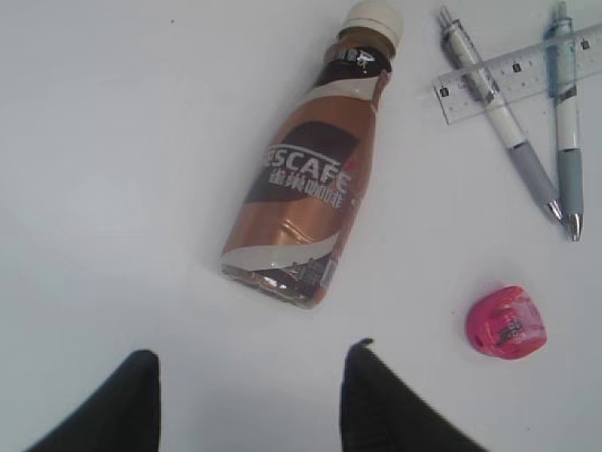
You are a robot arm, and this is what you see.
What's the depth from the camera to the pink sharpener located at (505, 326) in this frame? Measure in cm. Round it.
I'd estimate 32 centimeters.
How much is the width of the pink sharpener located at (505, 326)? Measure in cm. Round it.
4 centimeters or so.
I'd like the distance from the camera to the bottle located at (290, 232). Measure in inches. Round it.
Maybe 10 inches.
